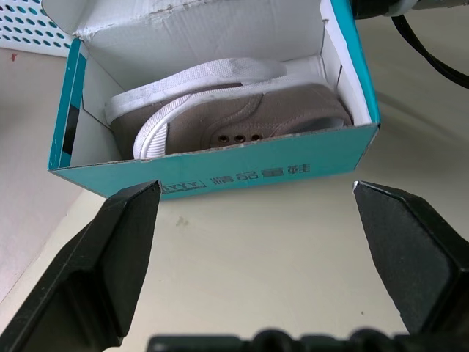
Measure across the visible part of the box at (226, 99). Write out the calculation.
Physical span: about 21.7 cm
Opposite edges: (60, 99), (375, 99)
Apparent span = 375 - 60 = 315 px
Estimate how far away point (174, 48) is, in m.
0.256
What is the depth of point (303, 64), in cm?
26.8
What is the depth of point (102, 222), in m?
0.069
